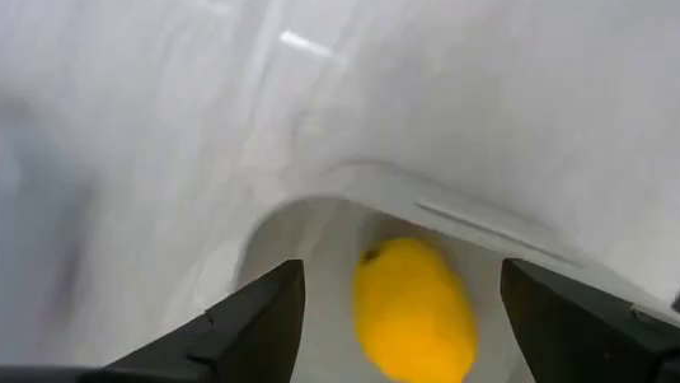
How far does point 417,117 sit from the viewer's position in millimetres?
175

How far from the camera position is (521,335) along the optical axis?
0.299 feet

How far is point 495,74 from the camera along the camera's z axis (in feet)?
0.547

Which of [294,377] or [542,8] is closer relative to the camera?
[542,8]

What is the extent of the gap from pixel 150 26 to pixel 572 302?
0.181 metres

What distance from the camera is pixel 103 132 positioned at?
190 mm

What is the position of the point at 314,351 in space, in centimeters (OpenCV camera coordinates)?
(-1.3, 8.3, 21.1)

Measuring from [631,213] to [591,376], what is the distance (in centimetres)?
14.1

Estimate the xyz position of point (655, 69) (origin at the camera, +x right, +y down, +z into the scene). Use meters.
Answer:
(0.127, -0.049, 0.159)

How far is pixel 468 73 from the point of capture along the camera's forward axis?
168 millimetres

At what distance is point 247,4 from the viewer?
16.9 centimetres

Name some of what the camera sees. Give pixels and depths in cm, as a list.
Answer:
- lemon [413, 313]: 15.0 cm

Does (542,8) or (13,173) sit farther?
(13,173)

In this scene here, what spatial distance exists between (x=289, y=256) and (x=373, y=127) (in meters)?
0.073

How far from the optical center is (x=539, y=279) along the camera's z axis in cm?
8.4

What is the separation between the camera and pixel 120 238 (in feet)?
0.670

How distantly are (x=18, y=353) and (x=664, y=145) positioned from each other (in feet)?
1.102

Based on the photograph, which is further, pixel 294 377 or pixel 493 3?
pixel 294 377
